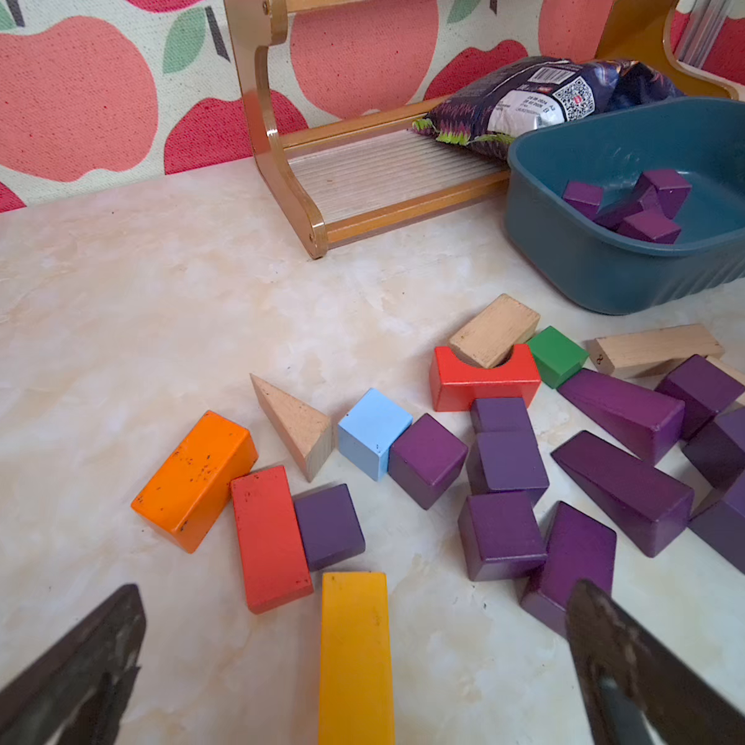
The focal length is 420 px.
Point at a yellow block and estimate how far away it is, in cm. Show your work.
Location: (354, 629)
Edge pixels: (321, 658), (390, 658)
Size in pixels = 390 - 321 = 69 px
Physical size ≈ 2.8 cm
Distance = focal length · physical size / size in pixels = 420 · 2.8 / 69 = 17.0 cm
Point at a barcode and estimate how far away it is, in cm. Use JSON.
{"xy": [553, 76], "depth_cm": 37.7}
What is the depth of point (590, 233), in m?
0.262
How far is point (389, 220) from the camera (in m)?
0.353
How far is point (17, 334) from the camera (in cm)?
31.4
